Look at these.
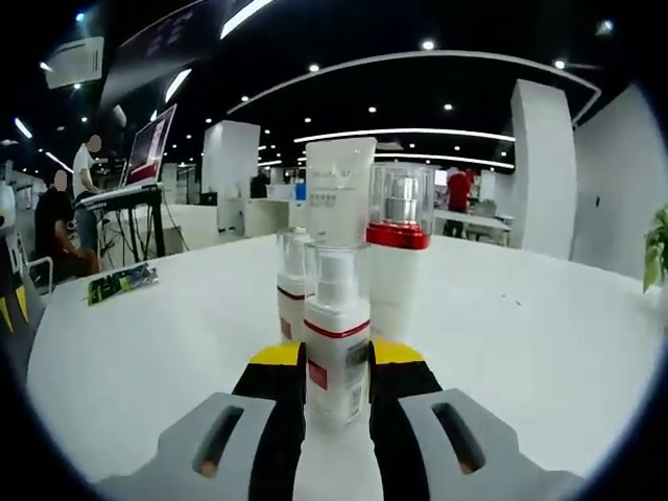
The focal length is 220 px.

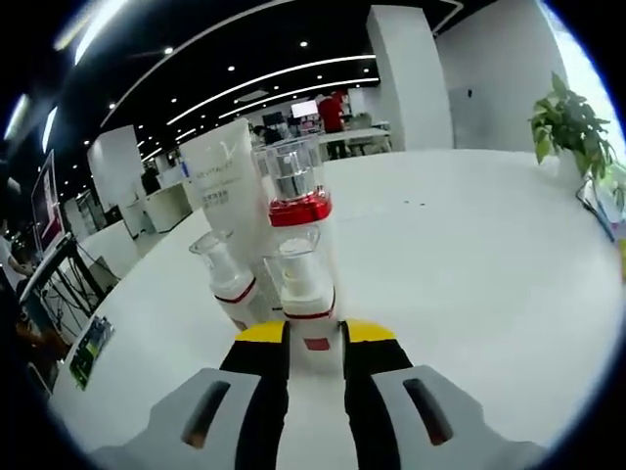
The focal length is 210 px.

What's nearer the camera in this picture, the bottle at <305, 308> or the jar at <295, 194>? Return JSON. {"answer": "bottle"}
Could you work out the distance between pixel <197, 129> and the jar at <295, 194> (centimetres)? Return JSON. {"answer_cm": 623.5}
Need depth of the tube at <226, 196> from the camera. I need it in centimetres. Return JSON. {"answer_cm": 12.8}
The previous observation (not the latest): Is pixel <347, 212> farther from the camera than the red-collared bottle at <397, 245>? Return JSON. {"answer": true}
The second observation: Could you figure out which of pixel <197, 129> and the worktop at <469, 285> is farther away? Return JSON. {"answer": "pixel <197, 129>"}
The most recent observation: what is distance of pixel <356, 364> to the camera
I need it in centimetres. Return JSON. {"answer_cm": 6.7}
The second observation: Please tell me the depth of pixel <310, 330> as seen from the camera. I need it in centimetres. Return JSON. {"answer_cm": 10.0}
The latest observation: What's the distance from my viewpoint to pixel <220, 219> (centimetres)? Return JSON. {"answer_cm": 13.5}
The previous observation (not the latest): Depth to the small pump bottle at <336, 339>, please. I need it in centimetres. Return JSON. {"answer_cm": 9.0}
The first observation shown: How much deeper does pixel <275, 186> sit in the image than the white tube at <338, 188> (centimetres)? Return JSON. {"answer_cm": 326.6}
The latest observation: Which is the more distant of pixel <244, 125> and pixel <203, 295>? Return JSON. {"answer": "pixel <203, 295>"}
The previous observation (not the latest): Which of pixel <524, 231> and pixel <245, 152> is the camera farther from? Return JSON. {"answer": "pixel <245, 152>"}
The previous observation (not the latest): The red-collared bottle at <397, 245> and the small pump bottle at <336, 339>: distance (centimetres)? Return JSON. {"answer_cm": 6.0}
